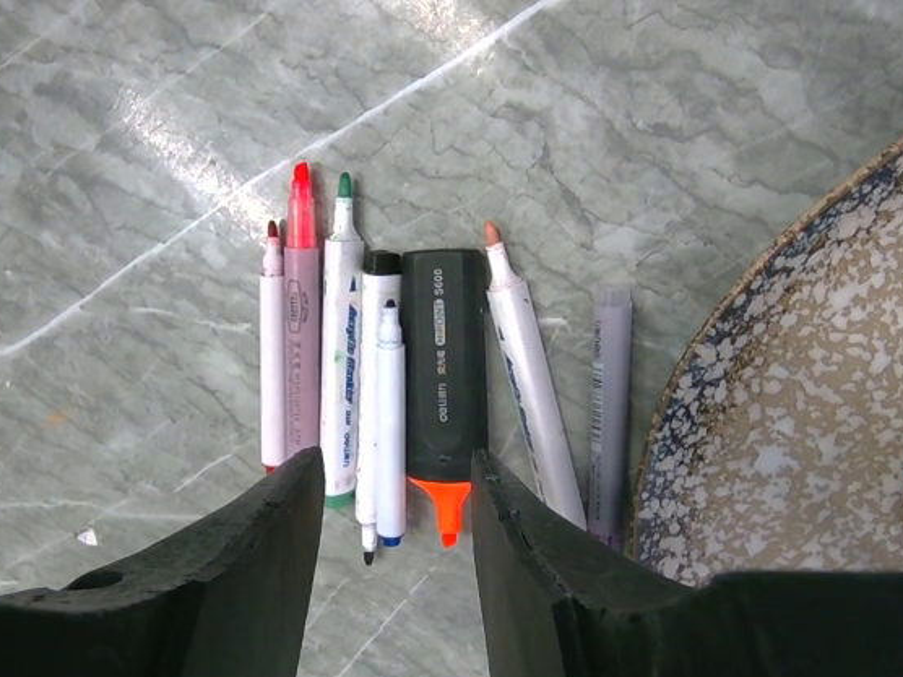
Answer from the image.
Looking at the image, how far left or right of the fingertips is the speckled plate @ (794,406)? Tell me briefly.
116 mm right, approximately.

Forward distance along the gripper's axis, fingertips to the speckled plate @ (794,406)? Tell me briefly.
Roughly 34 mm ahead of the tips.

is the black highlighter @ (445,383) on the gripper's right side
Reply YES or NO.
YES

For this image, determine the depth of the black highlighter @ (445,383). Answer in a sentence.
I'd estimate 198 mm.

